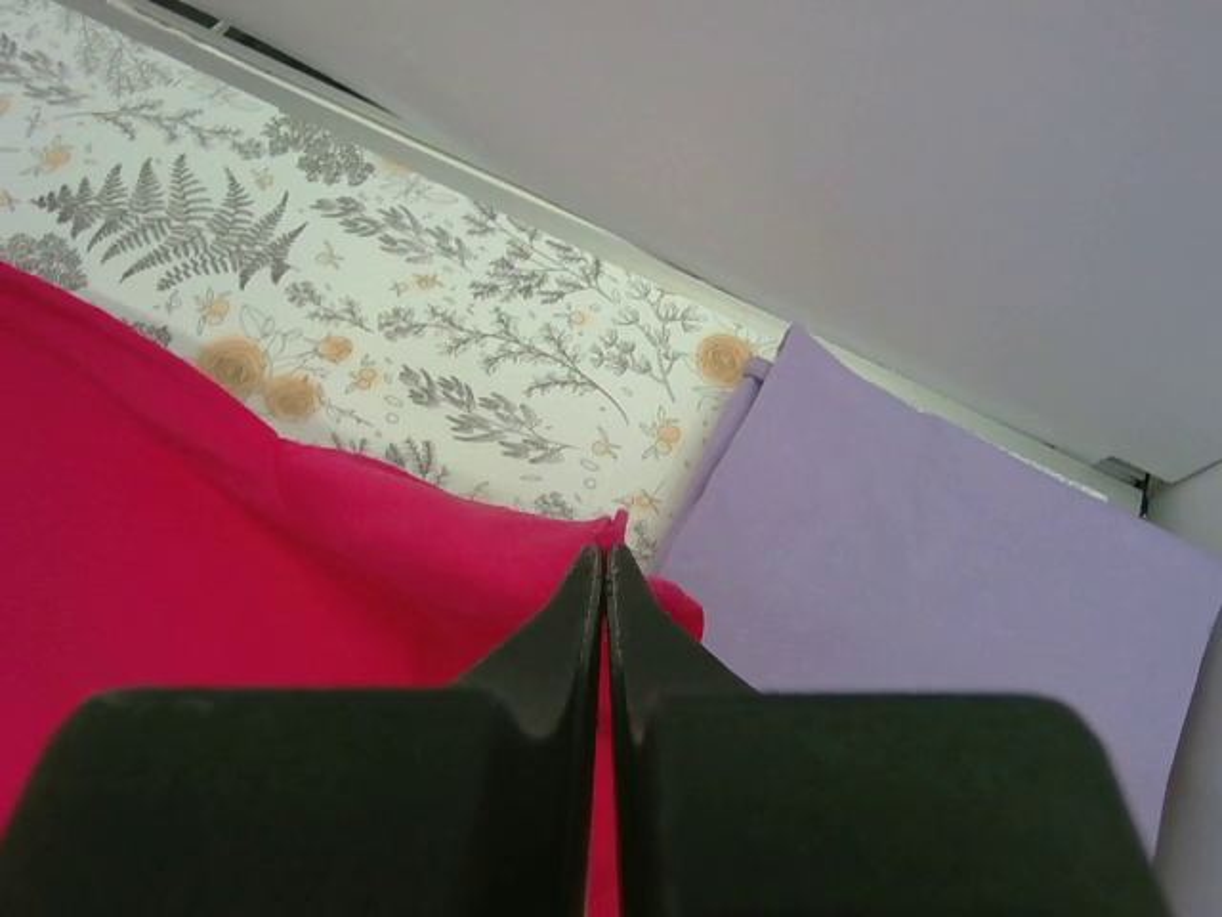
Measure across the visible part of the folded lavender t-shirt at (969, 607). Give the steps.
Actual size ≈ 26.6 cm
Edges: (699, 465), (1184, 720)
Apparent size = √((1184 - 699)² + (720 - 465)²) = 548 px
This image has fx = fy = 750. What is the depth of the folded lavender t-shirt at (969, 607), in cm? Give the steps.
Distance = focal length × actual size / apparent size = 750 × 26.6 / 548 = 36.4 cm
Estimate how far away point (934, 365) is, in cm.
48.7
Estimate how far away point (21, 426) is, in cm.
35.0
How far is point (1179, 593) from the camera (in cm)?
38.3
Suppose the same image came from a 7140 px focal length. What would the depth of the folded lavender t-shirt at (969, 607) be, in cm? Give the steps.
Distance = focal length × actual size / apparent size = 7140 × 26.6 / 548 = 346.6 cm
